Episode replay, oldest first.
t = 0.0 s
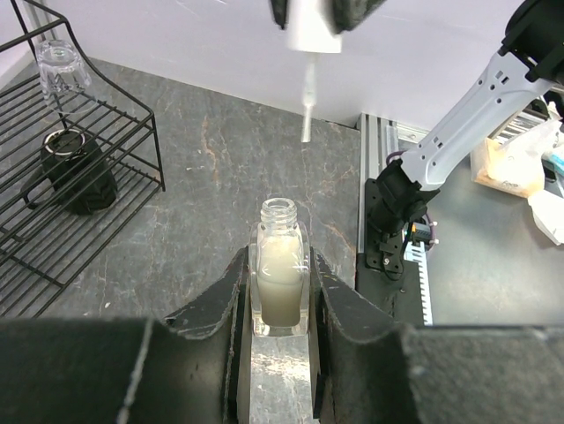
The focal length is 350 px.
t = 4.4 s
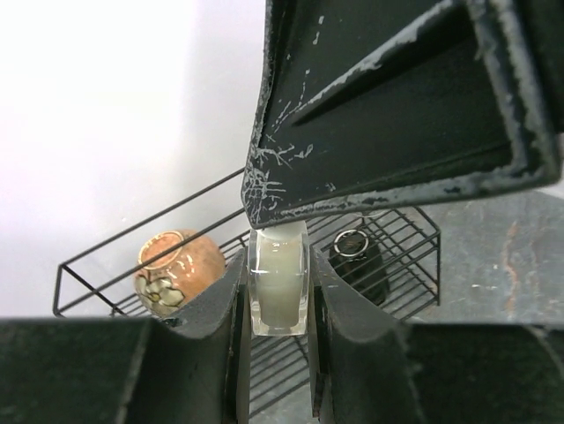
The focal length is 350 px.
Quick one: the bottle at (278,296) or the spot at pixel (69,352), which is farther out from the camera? bottle at (278,296)
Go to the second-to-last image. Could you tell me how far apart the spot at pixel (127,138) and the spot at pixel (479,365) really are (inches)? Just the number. 19.8
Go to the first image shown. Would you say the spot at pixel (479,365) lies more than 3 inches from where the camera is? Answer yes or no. No
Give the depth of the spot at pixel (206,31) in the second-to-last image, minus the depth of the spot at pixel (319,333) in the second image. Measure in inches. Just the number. 24.0
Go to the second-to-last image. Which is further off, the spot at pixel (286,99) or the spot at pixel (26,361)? spot at pixel (286,99)
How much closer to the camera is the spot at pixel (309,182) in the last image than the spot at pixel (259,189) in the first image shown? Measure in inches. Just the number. 21.8
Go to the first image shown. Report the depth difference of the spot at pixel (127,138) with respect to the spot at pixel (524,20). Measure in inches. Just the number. 3.9
